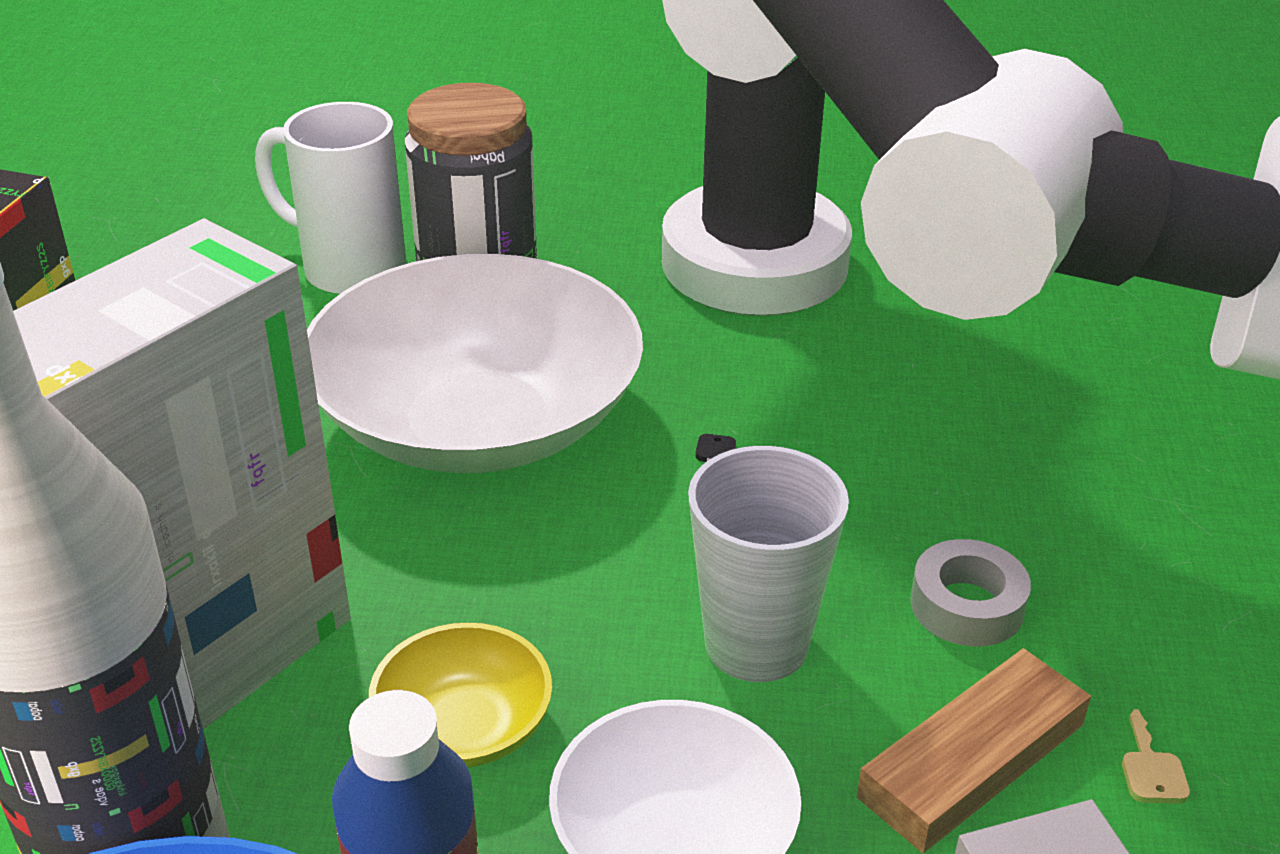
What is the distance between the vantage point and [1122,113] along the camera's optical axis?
117.7 centimetres

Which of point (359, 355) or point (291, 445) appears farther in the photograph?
point (359, 355)

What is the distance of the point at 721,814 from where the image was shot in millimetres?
642

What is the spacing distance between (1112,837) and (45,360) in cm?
43.5

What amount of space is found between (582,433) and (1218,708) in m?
0.336

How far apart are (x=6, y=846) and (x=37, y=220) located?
1.137 feet

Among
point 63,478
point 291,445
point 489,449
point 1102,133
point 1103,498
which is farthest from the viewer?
point 1103,498

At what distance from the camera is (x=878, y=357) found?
914mm

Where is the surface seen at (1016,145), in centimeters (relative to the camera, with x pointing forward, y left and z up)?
(65.4, -16.2, 12.1)

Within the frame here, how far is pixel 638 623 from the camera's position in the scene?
2.414 feet

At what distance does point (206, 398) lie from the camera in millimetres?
601

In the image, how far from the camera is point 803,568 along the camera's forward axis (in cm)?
65.4

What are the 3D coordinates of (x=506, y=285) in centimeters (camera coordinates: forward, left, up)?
(90.7, 8.0, 8.5)

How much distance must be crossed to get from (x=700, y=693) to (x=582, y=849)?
112mm

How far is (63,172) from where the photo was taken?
108.8 cm

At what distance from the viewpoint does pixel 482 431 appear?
84.8cm

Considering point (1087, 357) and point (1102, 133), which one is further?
point (1087, 357)
